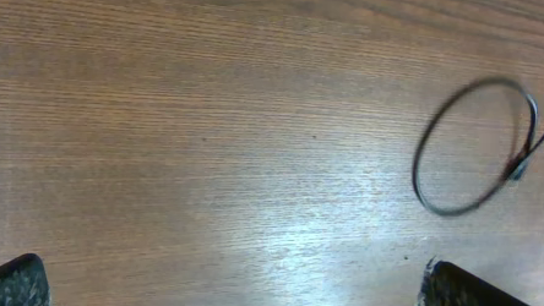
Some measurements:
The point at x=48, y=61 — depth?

approx. 8.1 in

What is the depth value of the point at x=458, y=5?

approx. 11.4 in

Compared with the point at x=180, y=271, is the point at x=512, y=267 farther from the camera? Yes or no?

yes

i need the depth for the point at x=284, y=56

approx. 10.0 in

